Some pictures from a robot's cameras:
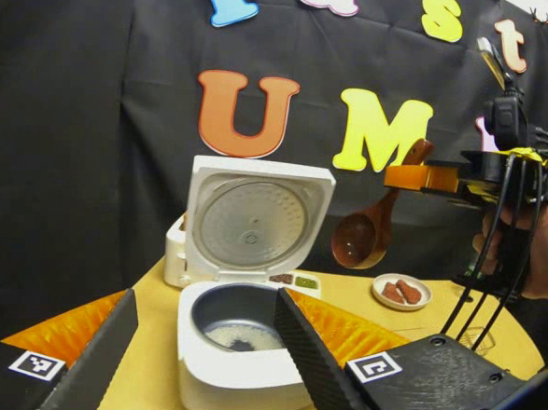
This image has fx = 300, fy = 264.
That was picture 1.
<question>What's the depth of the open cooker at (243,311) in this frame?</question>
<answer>Seen from the camera, the open cooker at (243,311) lies at a depth of 0.518 m.</answer>
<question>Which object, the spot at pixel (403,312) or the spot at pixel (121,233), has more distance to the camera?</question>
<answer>Of the spot at pixel (403,312) and the spot at pixel (121,233), the more distant from the viewpoint is the spot at pixel (121,233).</answer>
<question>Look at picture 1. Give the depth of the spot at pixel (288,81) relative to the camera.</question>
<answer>The camera is separated from the spot at pixel (288,81) by 0.870 m.</answer>
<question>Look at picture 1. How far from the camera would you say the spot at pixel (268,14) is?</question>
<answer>The camera sees the spot at pixel (268,14) at a depth of 0.790 m.</answer>
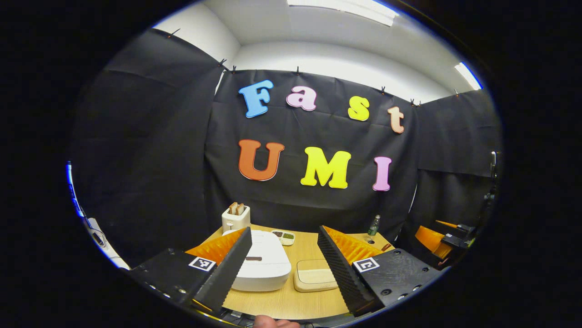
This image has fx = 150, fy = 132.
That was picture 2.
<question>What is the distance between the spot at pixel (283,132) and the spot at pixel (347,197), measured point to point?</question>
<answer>The 3D distance between the spot at pixel (283,132) and the spot at pixel (347,197) comes to 0.699 m.</answer>
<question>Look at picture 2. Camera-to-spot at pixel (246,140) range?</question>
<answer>Seen from the camera, the spot at pixel (246,140) lies at a depth of 0.976 m.</answer>
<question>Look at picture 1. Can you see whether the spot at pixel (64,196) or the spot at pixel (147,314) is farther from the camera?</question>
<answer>From the camera's viewpoint, the farther of the spot at pixel (64,196) and the spot at pixel (147,314) is the spot at pixel (64,196).</answer>
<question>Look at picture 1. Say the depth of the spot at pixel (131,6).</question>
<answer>Measured from the camera, the spot at pixel (131,6) is 0.683 m away.</answer>
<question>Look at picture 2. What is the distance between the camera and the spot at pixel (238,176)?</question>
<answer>The spot at pixel (238,176) lies at roughly 0.969 m from the camera.</answer>
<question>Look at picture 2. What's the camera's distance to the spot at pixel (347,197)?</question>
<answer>By my estimate, the spot at pixel (347,197) is 0.965 m from the camera.</answer>
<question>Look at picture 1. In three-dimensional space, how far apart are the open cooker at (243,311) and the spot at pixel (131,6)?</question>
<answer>Taking depth into account, the open cooker at (243,311) and the spot at pixel (131,6) are 1.055 m apart.</answer>
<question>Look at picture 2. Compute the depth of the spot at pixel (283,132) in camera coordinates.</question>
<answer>The picture puts the spot at pixel (283,132) at a depth of 0.982 m.</answer>
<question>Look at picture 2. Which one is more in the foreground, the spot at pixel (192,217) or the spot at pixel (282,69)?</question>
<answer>Weighing the spot at pixel (192,217) against the spot at pixel (282,69) for camera distance, the nearer is the spot at pixel (192,217).</answer>
